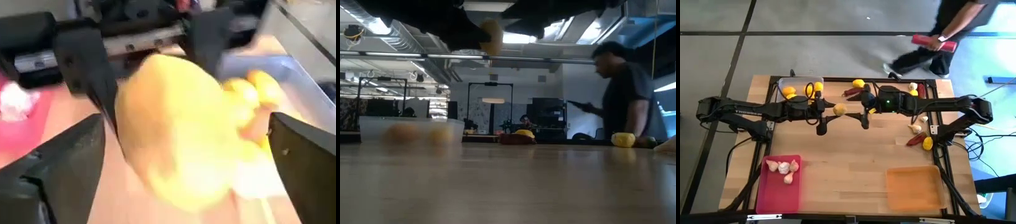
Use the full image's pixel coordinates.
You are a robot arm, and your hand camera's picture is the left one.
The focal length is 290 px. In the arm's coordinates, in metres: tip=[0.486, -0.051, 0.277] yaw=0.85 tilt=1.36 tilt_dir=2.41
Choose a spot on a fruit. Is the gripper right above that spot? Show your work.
Fruit: at (179, 138)
Spot straight below the gripper: (183, 140)
Offset right in the image ≈ -0.001 m
Offset up in the image ≈ 0.000 m
Image right, in the arm's axes = (cos(yaw), sin(yaw)) = (cos(0.85), sin(0.85)) = (0.660, 0.751)
Image up, in the arm's axes = (-sin(yaw), cos(yaw)) = (-0.751, 0.660)
Move = offset right × image right + offset up × image up = -0.001 × (0.660, 0.751) + 0.000 × (-0.751, 0.660) = (-0.001, -0.001) m
New position = tip + move = (0.486, -0.051) + (-0.001, -0.001) = (0.485, -0.052) m
Distance to move = √((-0.001)² + (-0.001)²) = 0.001 m
Lined up (within 0.02 m)? 0.001 < 0.02, so yes
